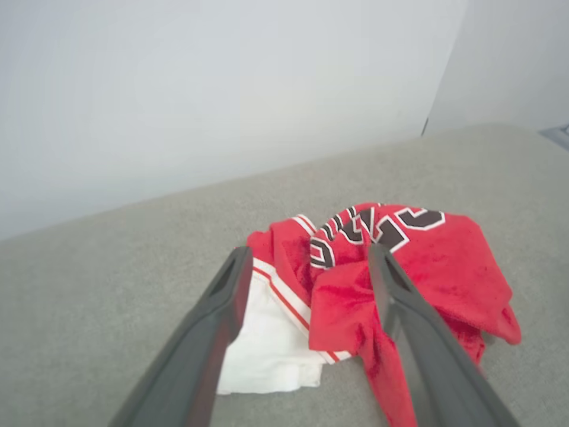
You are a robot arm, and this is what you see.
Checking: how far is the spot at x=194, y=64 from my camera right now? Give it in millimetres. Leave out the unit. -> 411
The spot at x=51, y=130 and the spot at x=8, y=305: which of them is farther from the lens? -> spot at x=51, y=130
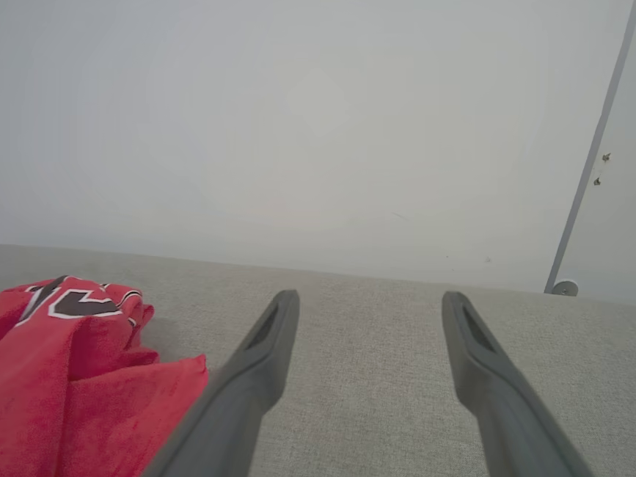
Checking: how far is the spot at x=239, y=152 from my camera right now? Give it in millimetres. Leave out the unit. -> 534
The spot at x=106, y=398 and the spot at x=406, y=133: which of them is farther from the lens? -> spot at x=406, y=133
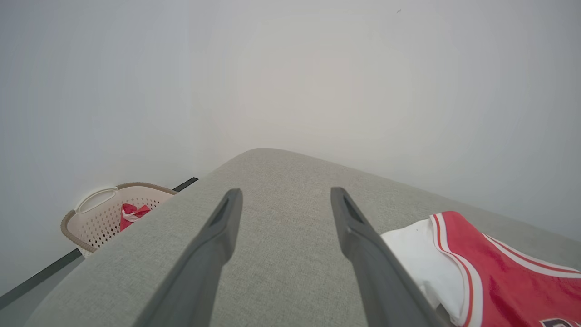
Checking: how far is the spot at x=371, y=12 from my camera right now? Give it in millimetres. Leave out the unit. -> 482
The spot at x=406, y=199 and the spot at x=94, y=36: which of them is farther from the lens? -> spot at x=94, y=36
